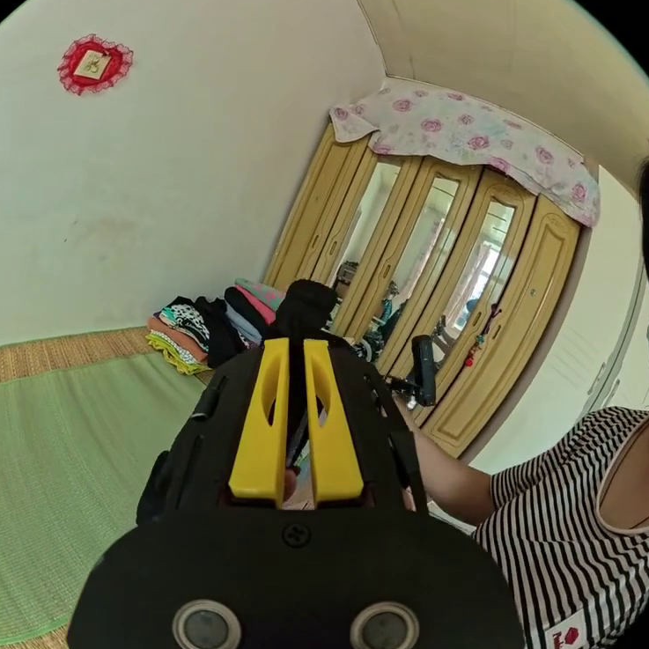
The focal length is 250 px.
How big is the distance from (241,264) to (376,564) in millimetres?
2135

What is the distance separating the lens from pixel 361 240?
7.244 feet

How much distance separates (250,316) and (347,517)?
5.553ft

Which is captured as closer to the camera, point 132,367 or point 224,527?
point 224,527

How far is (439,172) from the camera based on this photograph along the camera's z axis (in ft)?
5.931

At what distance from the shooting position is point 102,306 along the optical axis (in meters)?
1.005

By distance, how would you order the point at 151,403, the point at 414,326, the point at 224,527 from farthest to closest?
the point at 414,326
the point at 151,403
the point at 224,527

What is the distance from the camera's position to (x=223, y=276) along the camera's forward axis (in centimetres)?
182.8

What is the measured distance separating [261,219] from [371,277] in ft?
3.417

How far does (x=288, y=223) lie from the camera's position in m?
2.296

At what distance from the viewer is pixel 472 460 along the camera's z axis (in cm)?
174.6

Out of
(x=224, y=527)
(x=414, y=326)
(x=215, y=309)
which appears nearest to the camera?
(x=224, y=527)

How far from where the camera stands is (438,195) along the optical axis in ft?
6.233

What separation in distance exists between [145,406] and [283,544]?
1.069 meters

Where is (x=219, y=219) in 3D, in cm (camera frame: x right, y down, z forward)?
(-71.1, -74.8, 156.4)

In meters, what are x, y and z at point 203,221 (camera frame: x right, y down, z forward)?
(-0.774, -0.698, 1.447)

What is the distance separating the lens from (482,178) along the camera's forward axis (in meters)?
1.650

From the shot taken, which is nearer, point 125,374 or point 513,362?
point 125,374

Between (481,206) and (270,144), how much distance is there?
1719mm

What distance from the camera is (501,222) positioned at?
1.647m

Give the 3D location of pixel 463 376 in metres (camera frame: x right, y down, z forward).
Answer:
(1.111, 0.384, 1.784)

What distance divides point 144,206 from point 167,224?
19.5 cm

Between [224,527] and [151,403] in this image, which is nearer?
[224,527]
